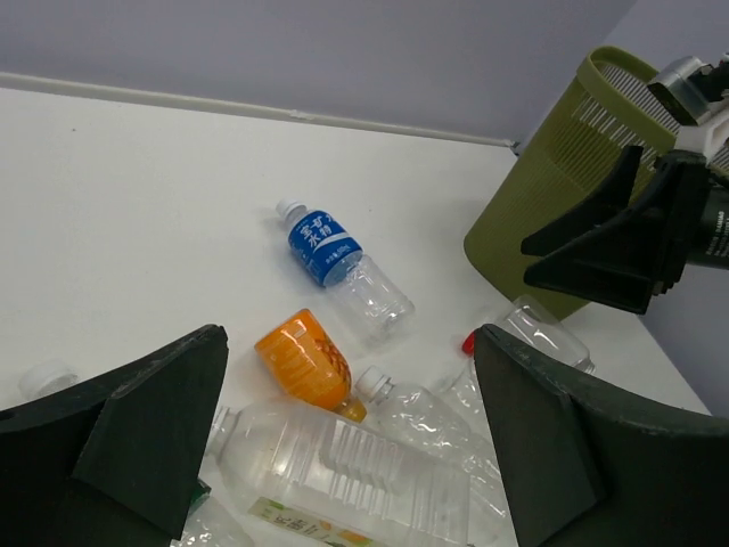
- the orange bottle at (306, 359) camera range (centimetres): 39.2
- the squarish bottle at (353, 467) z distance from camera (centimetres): 33.8
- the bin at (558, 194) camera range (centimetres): 54.3
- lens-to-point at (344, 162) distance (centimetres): 68.9
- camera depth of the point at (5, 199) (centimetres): 42.8
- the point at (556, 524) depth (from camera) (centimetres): 8.4
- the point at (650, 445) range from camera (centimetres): 5.5
